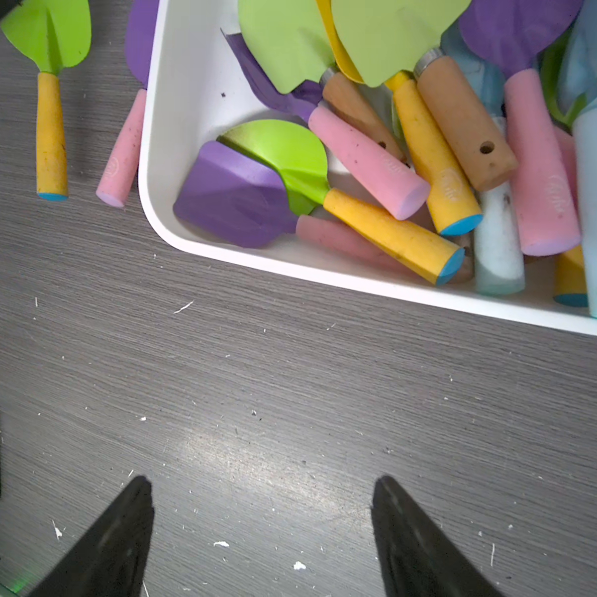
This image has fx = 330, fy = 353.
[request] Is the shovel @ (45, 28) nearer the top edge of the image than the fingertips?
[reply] yes
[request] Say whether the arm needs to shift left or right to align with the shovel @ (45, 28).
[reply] left
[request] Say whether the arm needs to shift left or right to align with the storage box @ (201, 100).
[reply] left
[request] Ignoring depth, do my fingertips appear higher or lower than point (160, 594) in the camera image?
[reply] higher
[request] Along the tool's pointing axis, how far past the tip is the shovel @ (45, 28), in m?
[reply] 0.293 metres
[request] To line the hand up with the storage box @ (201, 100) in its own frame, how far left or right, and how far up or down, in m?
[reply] left: 0.056 metres, then up: 0.102 metres
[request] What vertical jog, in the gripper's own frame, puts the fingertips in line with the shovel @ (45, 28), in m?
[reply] up: 0.157 metres
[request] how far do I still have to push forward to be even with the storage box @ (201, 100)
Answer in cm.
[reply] 24.4 centimetres
